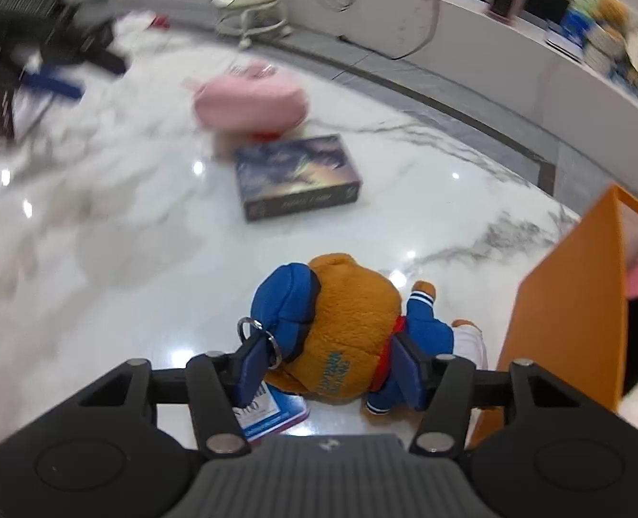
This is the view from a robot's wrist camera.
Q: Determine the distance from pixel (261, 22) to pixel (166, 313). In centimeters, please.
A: ~146.3 centimeters
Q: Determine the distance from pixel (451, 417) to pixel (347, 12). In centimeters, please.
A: ~148.7 centimeters
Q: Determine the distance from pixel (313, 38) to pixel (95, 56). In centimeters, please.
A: ~136.5 centimeters
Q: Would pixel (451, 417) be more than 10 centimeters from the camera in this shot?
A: no
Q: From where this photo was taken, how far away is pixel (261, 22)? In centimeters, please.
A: Pixel (261, 22) sits about 125.2 centimeters away.
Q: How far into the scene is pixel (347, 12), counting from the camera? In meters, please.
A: Looks like 1.163 meters.
